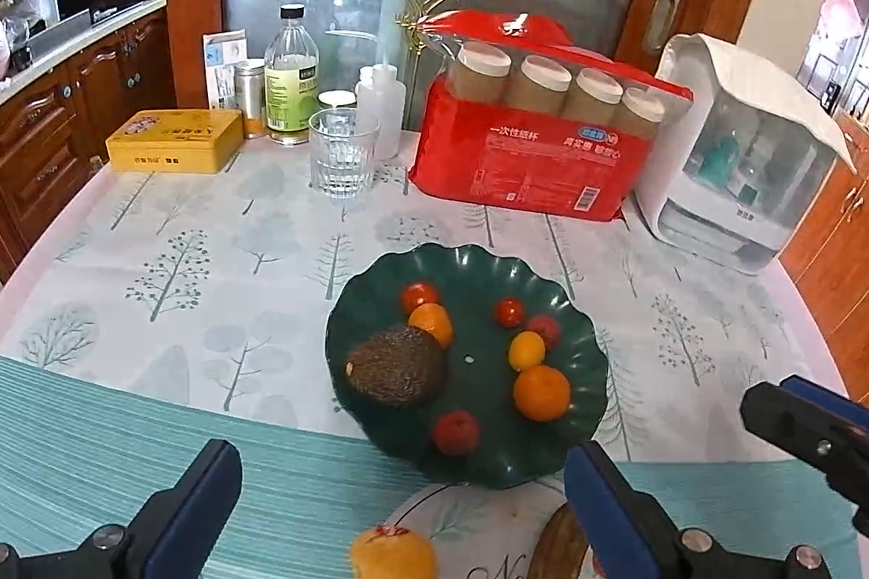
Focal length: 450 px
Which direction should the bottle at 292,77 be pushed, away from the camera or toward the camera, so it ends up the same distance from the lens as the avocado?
Toward the camera

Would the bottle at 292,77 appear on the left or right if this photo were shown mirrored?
Right

